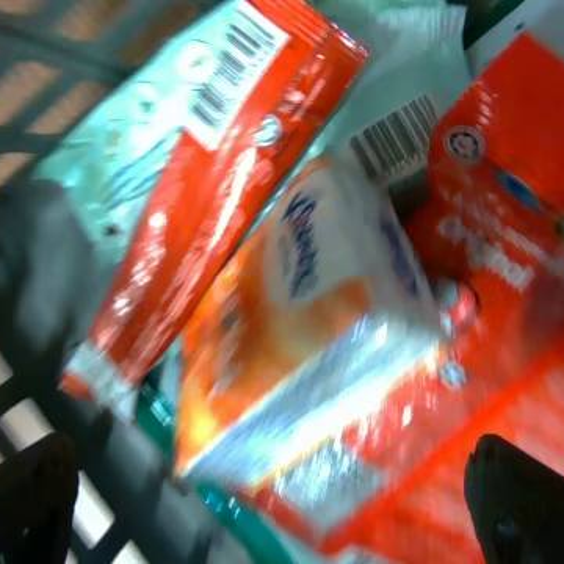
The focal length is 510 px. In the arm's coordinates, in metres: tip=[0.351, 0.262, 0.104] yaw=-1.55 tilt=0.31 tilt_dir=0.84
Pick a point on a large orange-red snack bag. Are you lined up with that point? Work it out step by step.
Large orange-red snack bag: pixel (285, 60)
Going straight down, the gripper lands at: (279, 420)
Gap right in the picture: about -0.004 m
Gap up in the picture: about 0.077 m
Picture right, in the arm's axes = (cos(yaw), sin(yaw)) = (cos(-1.55), sin(-1.55)) = (0.021, -1.000)
Picture up, in the arm's axes = (-sin(yaw), cos(yaw)) = (1.000, 0.021)
Move = gap right * picture right + gap up * picture up = -0.004 * (0.021, -1.000) + 0.077 * (1.000, 0.021) = (0.077, 0.006) m
New position = tip + move = (0.351, 0.262) + (0.077, 0.006) = (0.428, 0.268) m
Distance to move = sqrt(0.077^2 + 0.006^2) = 0.077 m
Lined up (within 0.02 m)? 0.077 >= 0.02, so no
